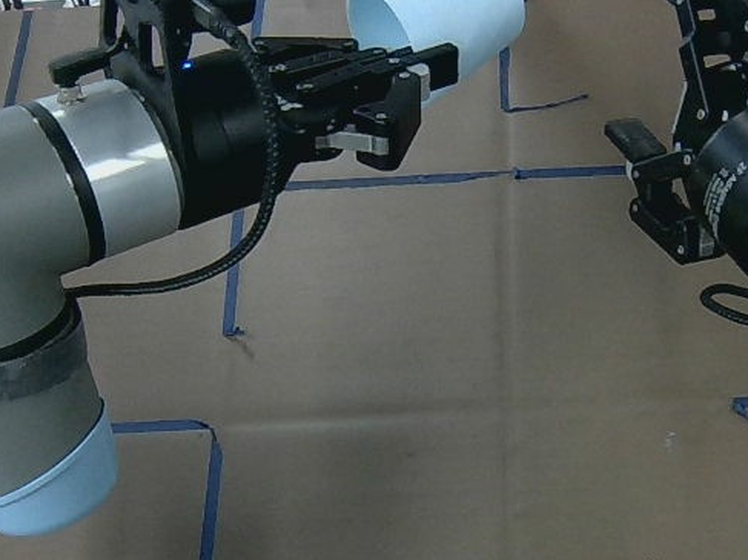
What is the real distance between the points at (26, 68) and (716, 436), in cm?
77.4
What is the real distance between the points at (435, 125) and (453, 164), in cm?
5.0
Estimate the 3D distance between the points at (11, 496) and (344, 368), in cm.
42.4
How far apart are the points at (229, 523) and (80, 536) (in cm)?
12.0
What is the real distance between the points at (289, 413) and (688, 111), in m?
0.477
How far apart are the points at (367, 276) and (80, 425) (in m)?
0.463
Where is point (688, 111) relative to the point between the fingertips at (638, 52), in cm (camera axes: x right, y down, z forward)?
1.6, 5.1, -6.4
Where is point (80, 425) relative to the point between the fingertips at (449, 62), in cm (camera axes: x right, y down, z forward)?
-17.3, 20.5, -8.9
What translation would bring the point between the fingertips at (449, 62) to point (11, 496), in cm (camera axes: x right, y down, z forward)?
-20.5, 23.8, -9.3
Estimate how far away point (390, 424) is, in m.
0.887
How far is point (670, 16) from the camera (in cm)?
105.1
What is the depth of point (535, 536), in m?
0.840
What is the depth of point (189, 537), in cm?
85.7
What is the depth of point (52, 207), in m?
0.455
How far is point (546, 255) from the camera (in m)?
0.948
